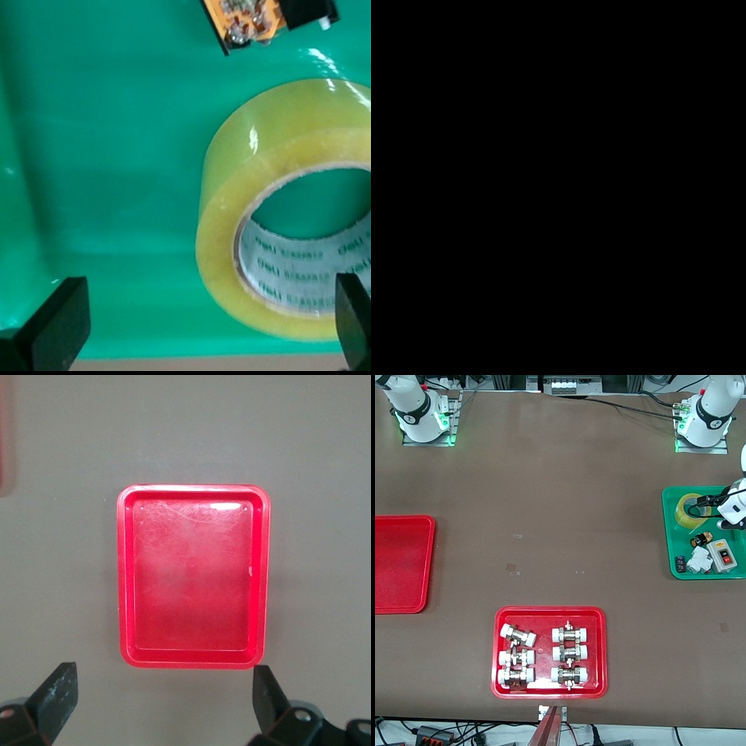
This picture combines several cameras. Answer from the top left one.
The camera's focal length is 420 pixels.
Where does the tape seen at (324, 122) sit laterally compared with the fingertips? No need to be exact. 41 mm to the right
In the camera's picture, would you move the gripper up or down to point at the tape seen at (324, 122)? Up
